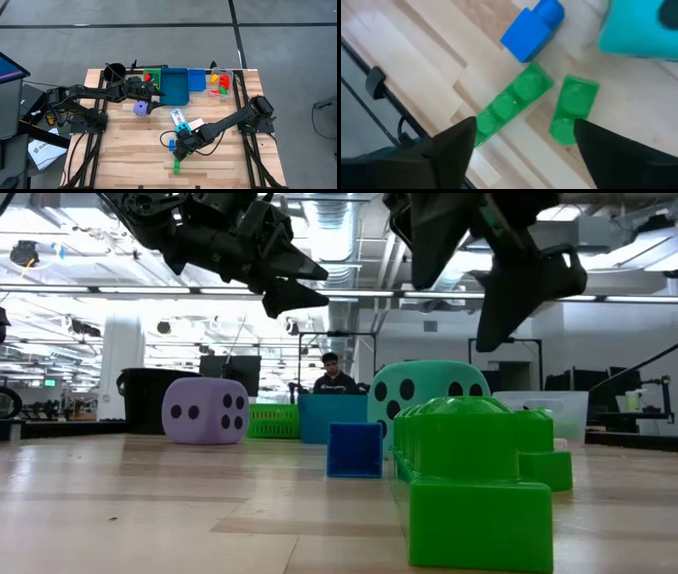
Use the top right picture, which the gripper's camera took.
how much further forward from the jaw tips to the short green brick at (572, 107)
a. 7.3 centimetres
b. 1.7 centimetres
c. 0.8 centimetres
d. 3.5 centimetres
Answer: d
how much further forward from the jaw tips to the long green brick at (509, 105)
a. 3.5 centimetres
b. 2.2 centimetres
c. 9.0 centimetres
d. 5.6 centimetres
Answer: d
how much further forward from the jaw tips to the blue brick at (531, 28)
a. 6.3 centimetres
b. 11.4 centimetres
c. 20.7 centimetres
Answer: a
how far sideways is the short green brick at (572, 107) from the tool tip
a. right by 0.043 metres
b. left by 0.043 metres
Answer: a
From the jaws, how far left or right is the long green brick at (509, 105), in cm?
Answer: left by 1.0 centimetres
